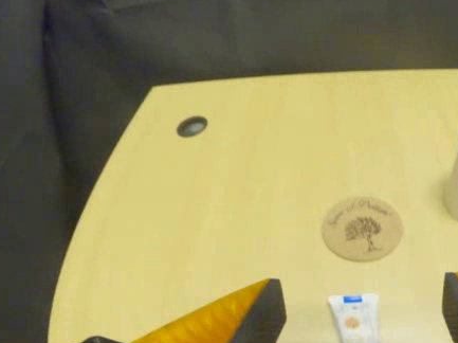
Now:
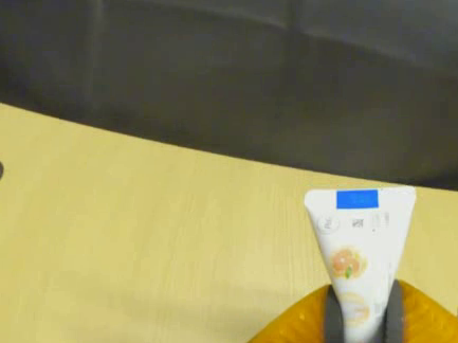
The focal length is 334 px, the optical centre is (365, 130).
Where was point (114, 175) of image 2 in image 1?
[302, 88]
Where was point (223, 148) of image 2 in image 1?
[362, 67]
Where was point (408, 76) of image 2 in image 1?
out of view
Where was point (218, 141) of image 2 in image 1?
[358, 63]
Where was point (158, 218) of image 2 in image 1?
[342, 101]
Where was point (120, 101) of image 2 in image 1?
[280, 52]
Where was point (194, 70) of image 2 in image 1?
[330, 20]
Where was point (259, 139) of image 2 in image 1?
[386, 56]
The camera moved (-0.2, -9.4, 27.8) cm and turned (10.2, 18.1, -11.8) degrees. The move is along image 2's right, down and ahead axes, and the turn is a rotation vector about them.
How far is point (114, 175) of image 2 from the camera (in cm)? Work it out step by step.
In image 1: (302, 88)
Lens distortion: too large to triangulate
Estimated depth ~ 33.8 cm
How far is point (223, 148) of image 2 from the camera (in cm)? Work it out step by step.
In image 1: (362, 67)
Lens distortion: too large to triangulate
Estimated depth ~ 54.2 cm
